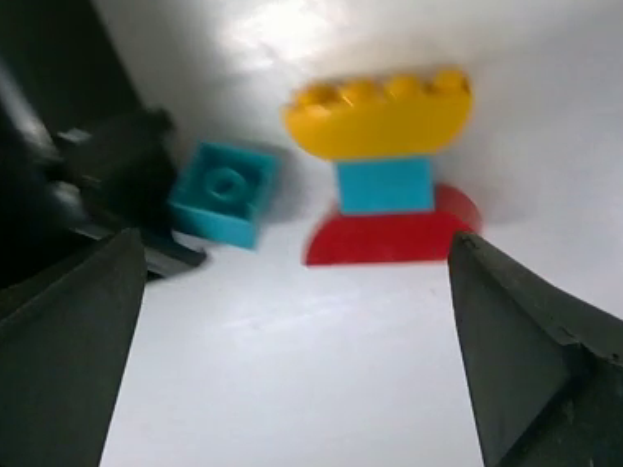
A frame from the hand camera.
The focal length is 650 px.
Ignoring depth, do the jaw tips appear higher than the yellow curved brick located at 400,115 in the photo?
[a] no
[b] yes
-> a
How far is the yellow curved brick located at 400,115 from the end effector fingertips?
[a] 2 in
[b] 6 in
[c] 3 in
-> c
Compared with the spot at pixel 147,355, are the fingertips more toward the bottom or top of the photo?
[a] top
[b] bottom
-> a
